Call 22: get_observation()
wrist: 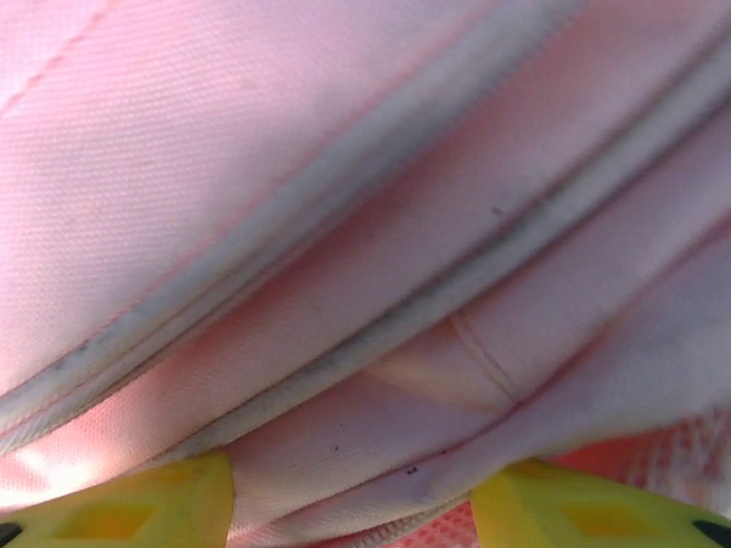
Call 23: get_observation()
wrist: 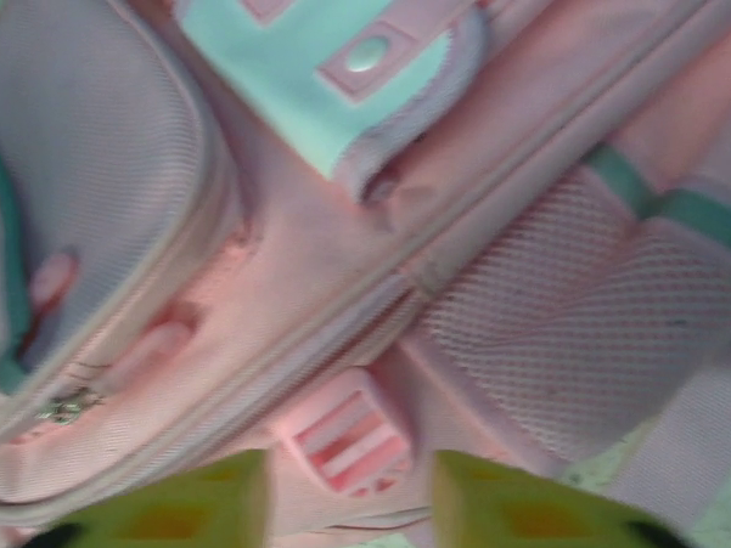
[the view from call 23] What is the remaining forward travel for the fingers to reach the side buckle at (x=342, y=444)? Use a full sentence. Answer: Along the gripper's pointing direction, the side buckle at (x=342, y=444) lies ahead of the fingertips by 0.043 metres.
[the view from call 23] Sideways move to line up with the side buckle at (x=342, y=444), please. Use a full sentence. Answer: The lateral offset of the side buckle at (x=342, y=444) from the gripper fingertips is 0.002 metres left.
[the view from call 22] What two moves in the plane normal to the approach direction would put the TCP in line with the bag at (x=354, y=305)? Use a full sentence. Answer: The horizontal and vertical correction to target the bag at (x=354, y=305) is 0.000 metres right and 0.035 metres up.
